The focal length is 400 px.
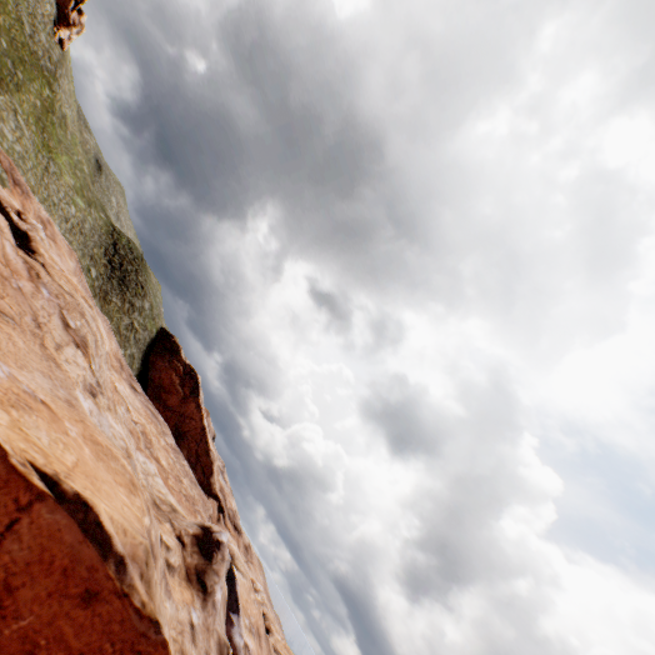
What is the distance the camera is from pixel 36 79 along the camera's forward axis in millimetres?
44966

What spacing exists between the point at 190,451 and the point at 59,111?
47547 mm

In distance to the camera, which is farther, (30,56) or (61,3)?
(61,3)

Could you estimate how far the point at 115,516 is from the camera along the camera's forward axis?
32.1ft

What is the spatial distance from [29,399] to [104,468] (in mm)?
3303

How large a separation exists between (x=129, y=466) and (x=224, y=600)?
18.4 meters

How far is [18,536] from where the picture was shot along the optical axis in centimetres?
779

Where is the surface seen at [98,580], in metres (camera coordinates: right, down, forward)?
(-5.29, 5.78, 8.61)

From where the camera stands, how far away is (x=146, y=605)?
9.34 m

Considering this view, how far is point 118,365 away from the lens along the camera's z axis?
3672 centimetres

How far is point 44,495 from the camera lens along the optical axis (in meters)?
8.14

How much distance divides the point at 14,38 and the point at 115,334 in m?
33.7

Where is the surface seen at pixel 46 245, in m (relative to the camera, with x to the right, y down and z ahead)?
(-18.22, -5.24, 24.53)

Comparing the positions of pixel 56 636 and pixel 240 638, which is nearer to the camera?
pixel 56 636

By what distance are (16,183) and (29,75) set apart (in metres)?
22.0

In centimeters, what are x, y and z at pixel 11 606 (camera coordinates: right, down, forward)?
(-659, 580, 767)

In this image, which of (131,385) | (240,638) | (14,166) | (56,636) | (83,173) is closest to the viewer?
(56,636)

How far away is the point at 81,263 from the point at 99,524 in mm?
41168

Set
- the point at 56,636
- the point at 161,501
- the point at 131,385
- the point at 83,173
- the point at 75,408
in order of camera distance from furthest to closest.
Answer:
the point at 83,173
the point at 131,385
the point at 161,501
the point at 75,408
the point at 56,636

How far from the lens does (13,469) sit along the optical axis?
25.8ft

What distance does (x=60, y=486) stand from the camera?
8594 mm

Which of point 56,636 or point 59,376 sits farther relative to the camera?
point 59,376

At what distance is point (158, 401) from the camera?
51929 mm
